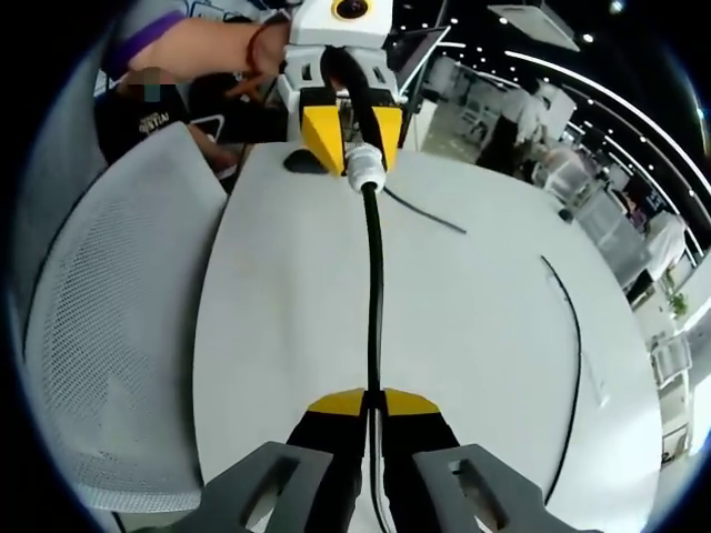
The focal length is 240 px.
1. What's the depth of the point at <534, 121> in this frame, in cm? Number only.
196.7
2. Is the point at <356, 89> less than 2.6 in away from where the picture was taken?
no
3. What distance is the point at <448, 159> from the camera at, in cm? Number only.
61.6
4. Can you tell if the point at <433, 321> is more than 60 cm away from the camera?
no
